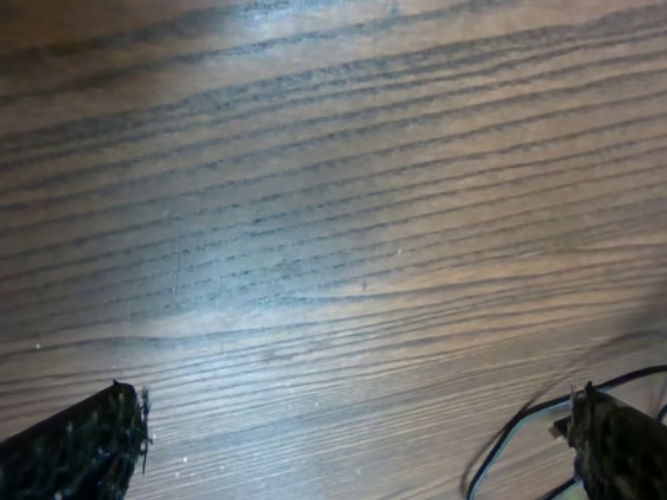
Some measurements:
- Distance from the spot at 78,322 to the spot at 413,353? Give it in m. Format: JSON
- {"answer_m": 0.141}
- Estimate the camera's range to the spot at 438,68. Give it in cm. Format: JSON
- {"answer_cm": 14.9}
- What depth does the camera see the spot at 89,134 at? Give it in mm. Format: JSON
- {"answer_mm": 134}
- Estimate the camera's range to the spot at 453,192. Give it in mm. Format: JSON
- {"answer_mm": 176}
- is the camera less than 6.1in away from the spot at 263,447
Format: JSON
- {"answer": false}
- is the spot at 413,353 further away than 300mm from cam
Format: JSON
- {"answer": false}
